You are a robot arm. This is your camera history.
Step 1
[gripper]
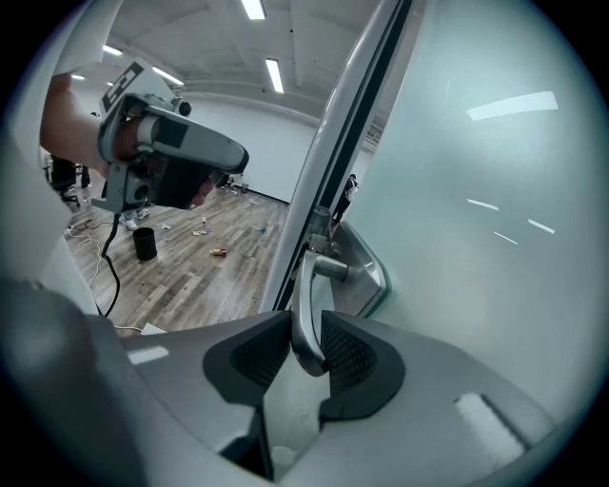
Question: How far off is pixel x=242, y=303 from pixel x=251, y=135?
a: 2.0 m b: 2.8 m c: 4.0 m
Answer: c: 4.0 m

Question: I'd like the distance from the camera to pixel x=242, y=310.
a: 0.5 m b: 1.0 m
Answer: b: 1.0 m

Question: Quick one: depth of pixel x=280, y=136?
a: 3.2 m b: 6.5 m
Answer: a: 3.2 m

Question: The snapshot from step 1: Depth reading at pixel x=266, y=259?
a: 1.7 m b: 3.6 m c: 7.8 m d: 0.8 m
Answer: a: 1.7 m

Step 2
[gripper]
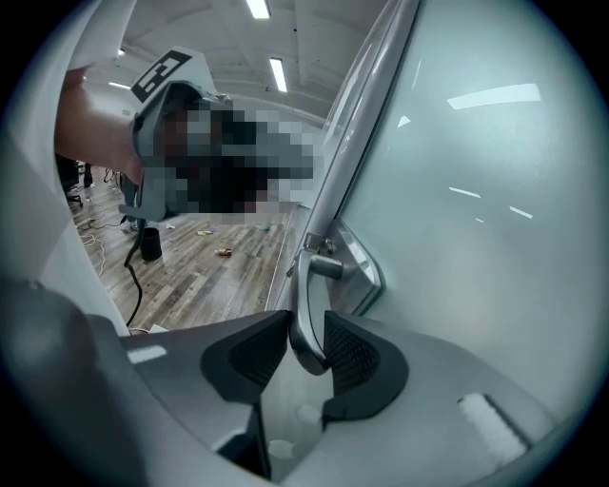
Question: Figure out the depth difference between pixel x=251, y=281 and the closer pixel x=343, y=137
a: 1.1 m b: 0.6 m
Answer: a: 1.1 m

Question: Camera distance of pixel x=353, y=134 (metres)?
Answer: 0.2 m

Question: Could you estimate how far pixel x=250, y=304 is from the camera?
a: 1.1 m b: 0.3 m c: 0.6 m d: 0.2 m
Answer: a: 1.1 m

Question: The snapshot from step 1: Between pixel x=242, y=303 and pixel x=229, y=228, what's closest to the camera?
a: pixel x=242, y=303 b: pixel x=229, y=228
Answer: a: pixel x=242, y=303

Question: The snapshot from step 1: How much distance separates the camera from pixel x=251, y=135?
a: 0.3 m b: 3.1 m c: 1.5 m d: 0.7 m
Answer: b: 3.1 m

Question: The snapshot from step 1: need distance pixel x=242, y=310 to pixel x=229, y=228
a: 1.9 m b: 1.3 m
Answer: b: 1.3 m

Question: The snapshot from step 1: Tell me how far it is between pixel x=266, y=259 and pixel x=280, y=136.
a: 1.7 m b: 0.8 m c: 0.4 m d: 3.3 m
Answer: d: 3.3 m

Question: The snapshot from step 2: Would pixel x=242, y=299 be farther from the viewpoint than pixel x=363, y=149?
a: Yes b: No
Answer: a: Yes

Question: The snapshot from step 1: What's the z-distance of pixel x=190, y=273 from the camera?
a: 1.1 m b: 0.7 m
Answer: a: 1.1 m

